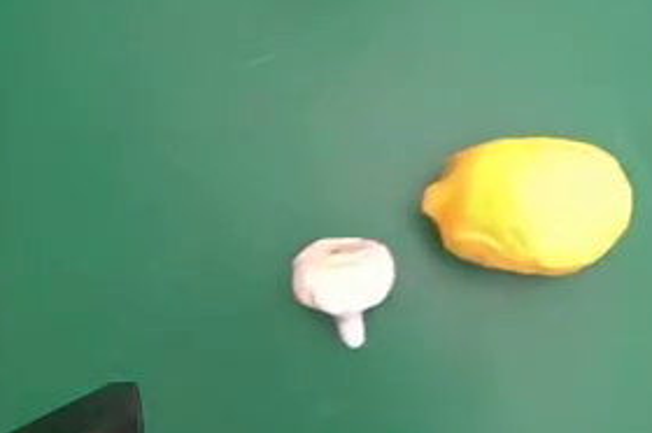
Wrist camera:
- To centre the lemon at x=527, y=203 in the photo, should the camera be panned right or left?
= right
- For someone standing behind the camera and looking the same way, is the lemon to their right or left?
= right
